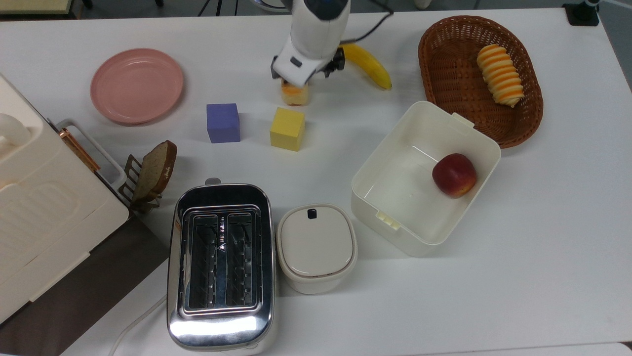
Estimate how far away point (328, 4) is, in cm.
63.0
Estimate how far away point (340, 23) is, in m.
0.65
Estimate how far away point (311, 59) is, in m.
0.76
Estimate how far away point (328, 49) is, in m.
0.74
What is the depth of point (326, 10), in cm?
63.1
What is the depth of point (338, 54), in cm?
87.9
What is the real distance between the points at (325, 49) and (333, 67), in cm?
19.8
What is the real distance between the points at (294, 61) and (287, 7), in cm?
9.0
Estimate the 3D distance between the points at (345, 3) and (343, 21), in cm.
2.8
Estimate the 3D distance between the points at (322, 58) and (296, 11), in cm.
11.4
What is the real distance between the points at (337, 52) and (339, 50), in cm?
0.5
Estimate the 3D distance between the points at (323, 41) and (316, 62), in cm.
7.1
